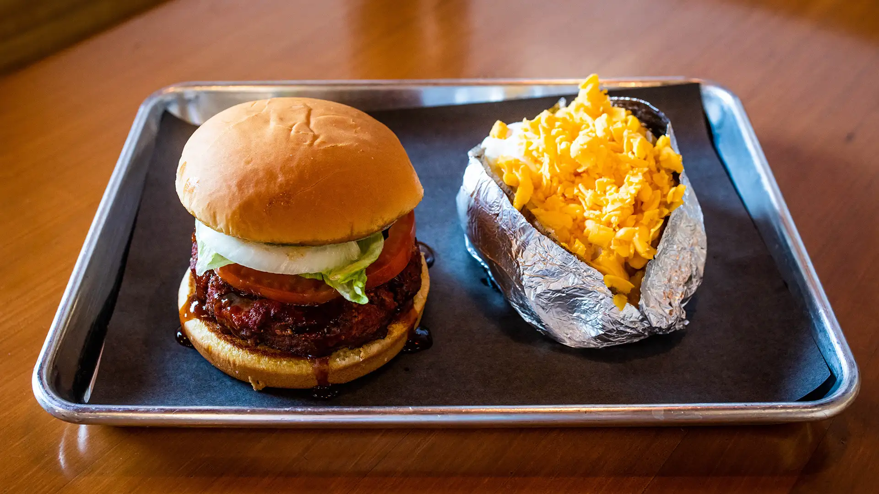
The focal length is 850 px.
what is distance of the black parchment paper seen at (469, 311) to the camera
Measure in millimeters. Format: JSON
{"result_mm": 395}
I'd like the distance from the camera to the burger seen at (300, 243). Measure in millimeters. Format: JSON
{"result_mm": 329}
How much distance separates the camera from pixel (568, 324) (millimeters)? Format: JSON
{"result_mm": 370}
